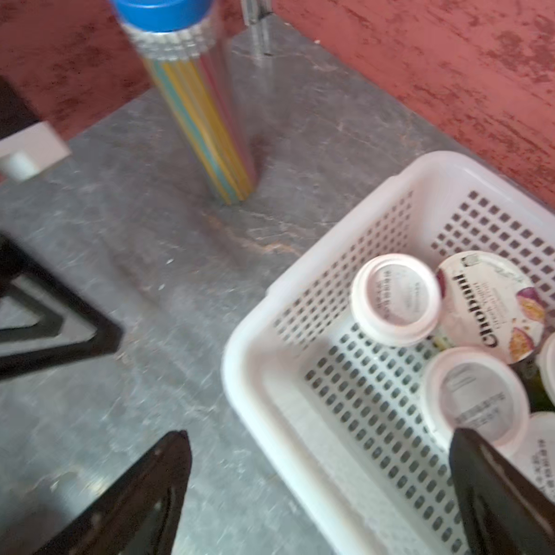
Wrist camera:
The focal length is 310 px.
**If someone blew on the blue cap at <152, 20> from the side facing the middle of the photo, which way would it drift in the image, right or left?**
Left

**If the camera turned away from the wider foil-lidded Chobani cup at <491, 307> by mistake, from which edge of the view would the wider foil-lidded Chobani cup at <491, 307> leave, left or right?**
Right

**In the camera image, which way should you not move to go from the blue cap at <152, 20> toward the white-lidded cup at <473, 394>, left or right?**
Left

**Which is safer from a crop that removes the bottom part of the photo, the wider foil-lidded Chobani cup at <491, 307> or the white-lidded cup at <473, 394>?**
The wider foil-lidded Chobani cup

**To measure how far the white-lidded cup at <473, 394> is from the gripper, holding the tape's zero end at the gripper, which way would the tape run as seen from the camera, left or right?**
Right

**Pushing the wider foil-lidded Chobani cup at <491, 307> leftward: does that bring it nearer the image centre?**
Yes

